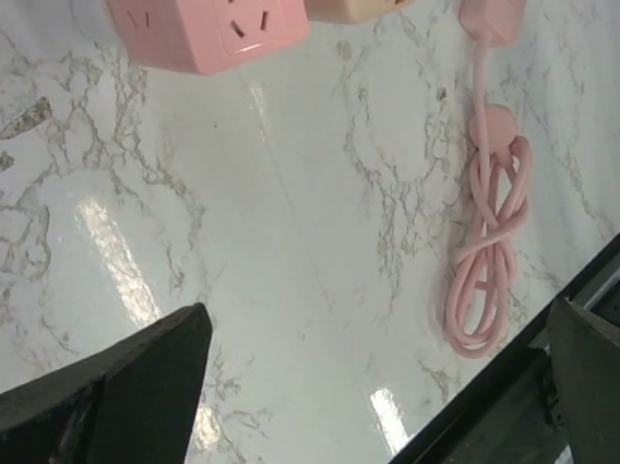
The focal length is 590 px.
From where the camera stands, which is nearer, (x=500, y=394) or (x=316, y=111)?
(x=316, y=111)

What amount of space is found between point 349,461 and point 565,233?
0.314 m

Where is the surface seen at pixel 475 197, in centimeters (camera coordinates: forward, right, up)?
(44.5, 12.8, 2.7)

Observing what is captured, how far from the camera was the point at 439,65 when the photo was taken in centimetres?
44.0

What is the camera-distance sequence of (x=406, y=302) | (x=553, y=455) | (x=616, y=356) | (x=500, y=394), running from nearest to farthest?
(x=616, y=356), (x=406, y=302), (x=500, y=394), (x=553, y=455)

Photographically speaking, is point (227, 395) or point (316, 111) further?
point (316, 111)

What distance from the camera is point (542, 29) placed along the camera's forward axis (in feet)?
1.706

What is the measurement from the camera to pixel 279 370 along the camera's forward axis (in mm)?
365

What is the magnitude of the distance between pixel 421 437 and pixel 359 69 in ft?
0.911

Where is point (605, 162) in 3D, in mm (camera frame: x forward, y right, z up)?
(597, 317, 75)

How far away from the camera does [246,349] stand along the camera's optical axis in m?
0.352

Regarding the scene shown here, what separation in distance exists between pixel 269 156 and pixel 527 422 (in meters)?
0.355

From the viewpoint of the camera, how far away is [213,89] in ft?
1.099

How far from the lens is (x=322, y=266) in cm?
38.2

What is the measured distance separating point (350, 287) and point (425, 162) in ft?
0.373

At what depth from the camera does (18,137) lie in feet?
0.921

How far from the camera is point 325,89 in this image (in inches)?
14.91

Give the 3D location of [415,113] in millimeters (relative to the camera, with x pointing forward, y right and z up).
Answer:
(426, 77, 87)

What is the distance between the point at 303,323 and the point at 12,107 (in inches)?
7.72

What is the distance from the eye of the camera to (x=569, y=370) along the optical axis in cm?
12.4

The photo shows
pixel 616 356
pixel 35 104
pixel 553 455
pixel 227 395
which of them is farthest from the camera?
pixel 553 455

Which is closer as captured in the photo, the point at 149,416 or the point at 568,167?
the point at 149,416

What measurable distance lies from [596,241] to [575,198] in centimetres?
6.4
